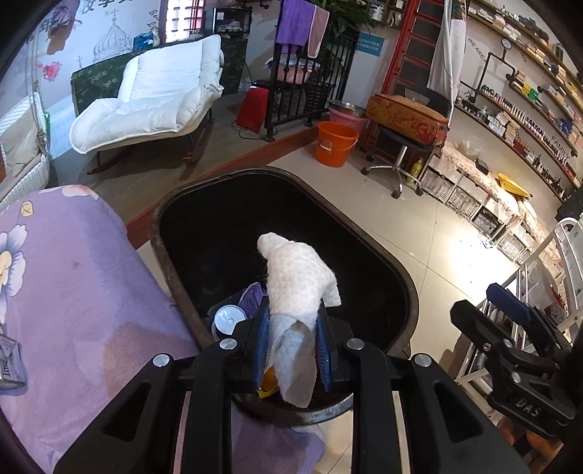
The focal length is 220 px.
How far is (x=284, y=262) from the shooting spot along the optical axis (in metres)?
0.125

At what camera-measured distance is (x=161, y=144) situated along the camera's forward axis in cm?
115.2

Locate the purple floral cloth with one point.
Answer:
[73, 284]

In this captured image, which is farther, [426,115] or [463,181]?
[463,181]

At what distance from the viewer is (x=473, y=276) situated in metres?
1.065

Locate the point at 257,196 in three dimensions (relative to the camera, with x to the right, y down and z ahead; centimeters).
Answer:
(-5.3, -7.3, 32.9)

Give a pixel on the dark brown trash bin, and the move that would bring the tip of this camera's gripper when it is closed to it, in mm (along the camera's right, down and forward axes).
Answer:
[396, 269], offset (114, -8, 95)

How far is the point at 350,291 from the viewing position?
11.54 inches

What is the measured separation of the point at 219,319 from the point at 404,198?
57.93 inches

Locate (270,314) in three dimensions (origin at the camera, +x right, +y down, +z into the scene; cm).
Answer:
(-1.1, 3.3, 10.5)

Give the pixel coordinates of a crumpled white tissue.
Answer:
(297, 276)

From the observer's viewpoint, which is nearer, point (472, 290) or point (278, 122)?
point (472, 290)

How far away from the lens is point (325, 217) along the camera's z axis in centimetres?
28.2

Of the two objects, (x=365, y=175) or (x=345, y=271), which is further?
(x=365, y=175)

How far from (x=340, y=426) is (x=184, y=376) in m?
0.756

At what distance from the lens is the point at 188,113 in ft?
2.454

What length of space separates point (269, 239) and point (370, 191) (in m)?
1.403

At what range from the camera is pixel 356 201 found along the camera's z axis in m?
1.299

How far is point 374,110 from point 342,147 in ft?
1.124

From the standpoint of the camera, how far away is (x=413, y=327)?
7.14 inches
